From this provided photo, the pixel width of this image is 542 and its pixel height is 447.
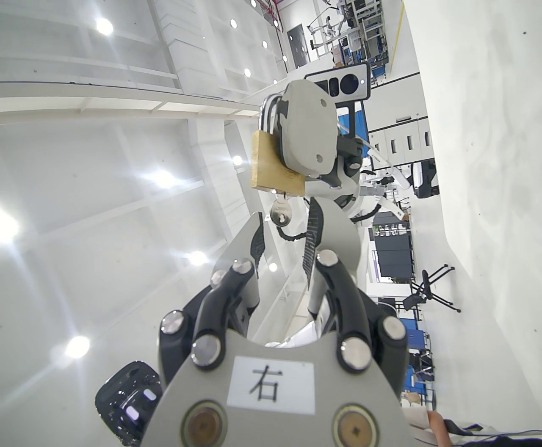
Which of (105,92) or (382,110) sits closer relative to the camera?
(382,110)

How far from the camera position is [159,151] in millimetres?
2940

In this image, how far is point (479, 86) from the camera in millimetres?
200

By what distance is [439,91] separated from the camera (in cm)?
33.5

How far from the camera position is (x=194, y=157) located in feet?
11.35

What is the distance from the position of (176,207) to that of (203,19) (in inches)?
144.75

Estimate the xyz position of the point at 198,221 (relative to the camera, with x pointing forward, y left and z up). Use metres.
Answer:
(3.413, 1.313, -0.143)

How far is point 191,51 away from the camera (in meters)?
3.33

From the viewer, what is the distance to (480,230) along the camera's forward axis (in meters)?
0.29

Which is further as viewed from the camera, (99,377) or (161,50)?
(161,50)

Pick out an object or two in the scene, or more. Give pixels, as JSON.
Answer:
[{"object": "brass padlock", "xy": [273, 163]}]

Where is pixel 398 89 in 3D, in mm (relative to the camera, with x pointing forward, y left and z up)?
(1612, -1001, 1006)

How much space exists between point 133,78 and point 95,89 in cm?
106.3

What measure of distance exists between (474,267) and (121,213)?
305.8 cm

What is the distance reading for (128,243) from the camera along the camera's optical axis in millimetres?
2454

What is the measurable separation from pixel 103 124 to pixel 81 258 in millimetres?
1597

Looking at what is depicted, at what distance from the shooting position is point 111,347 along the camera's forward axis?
7.049 feet

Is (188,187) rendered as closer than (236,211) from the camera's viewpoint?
Yes
